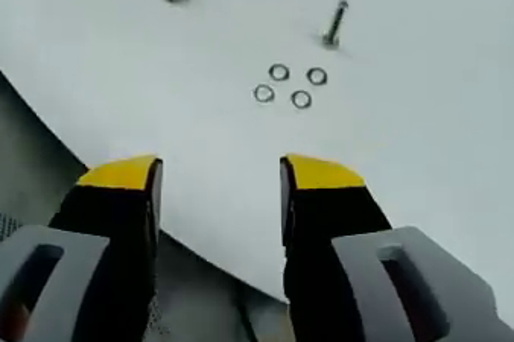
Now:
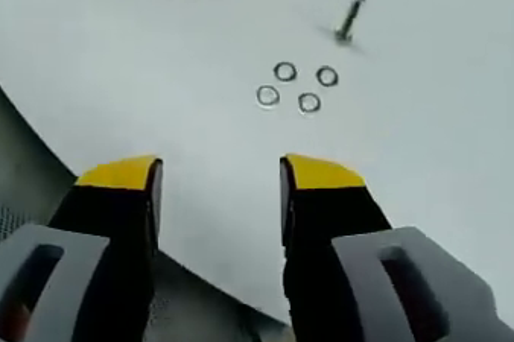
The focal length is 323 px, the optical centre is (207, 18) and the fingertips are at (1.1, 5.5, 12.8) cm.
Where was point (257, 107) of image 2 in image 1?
[253, 104]
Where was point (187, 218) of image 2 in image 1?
[191, 213]
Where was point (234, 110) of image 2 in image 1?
[232, 113]
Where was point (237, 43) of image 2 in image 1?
[236, 48]
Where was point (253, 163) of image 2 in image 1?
[251, 160]
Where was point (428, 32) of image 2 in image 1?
[410, 37]
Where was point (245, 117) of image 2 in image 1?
[242, 118]
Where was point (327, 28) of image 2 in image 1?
[316, 33]
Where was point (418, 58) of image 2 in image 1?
[402, 60]
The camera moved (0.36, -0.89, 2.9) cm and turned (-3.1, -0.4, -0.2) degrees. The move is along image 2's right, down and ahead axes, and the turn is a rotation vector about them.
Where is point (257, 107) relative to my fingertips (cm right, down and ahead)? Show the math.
In image 1: (253, 104)
Lens distortion: small
Corrected for the turn = (253, 104) rotated by (3.1, 0.4, 0.2) degrees = (254, 86)
Disparity in y = 86 - 107 = -21 px
Pixels from centre = 86 - 18 = 68 px
Depth = (focal length × move down - pixels from centre × move ahead) / disparity = (323 × (-0.89) - 68 × 2.9) / (-21) = (-287.47 - 197.2) / (-21) = -484.67 / (-21) = 23.1 cm
Right of the camera ≈ 3.6 cm
Down from the camera ≈ 6.6 cm
Offset = (right, down, depth) - fingertips = (3.6, 6.6, 23.1) - (1.1, 5.5, 12.8) = (2.5, 1.1, 10.3) cm
Between the fingers? no
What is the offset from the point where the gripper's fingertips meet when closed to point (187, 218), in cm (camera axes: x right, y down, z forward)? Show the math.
In image 1: (191, 213)
Lens distortion: too large to triangulate
Depth ≈ 19.4 cm
Right of the camera ≈ -1.4 cm
Down from the camera ≈ 14.0 cm
Offset = (right, down, depth) - fingertips = (-1.4, 14.0, 19.4) - (1.1, 5.5, 12.8) = (-2.5, 8.5, 6.6) cm
Between the fingers? no
